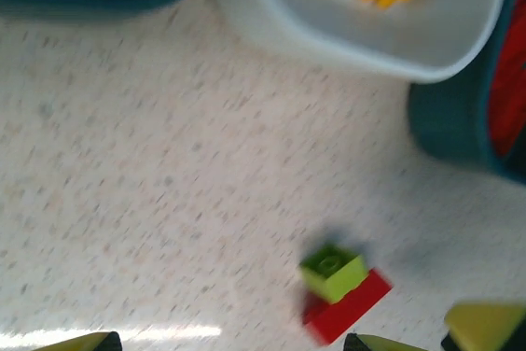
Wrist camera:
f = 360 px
Query: Set the gripper width for the small green lego: how wide is it, in mm?
Result: around 41 mm
Query: How far off is the small green lego from whoever took this picture, in mm?
Result: around 246 mm
